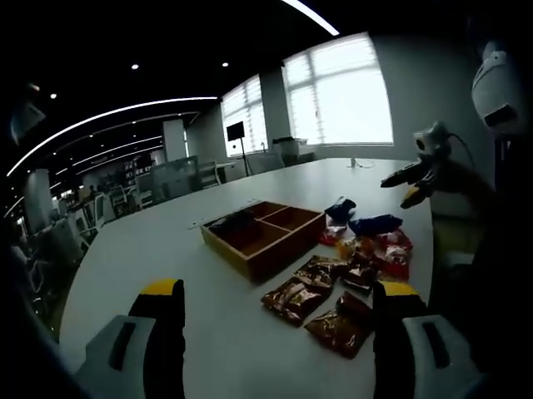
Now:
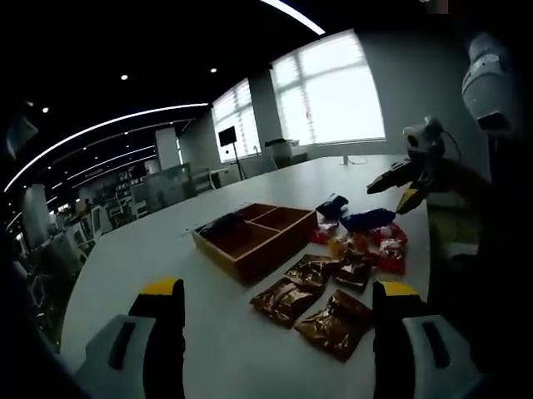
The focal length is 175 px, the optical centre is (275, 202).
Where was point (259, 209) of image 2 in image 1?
[269, 207]
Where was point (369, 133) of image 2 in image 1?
[377, 136]
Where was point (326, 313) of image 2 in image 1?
[334, 314]
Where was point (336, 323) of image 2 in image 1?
[344, 324]
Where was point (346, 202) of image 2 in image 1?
[354, 206]
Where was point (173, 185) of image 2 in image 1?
[179, 177]
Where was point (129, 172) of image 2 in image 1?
[134, 161]
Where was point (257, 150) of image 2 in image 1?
[264, 147]
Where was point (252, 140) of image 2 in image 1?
[260, 136]
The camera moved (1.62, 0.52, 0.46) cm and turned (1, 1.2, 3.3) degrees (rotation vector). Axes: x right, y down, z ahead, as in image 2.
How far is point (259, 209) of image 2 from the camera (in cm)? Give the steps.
Match in image 1: (269, 207)
Lens distortion: small
Without the rotation = (269, 207) rotated by (-1, -1.2, -3.3) degrees = (266, 211)
Parallax in x = 266 − 259 = 7 px, too small to triangulate
Depth by eye ≈ 48.2 cm
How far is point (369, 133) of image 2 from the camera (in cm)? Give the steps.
Match in image 1: (377, 136)
Lens distortion: too large to triangulate
Depth by eye ≈ 200.9 cm
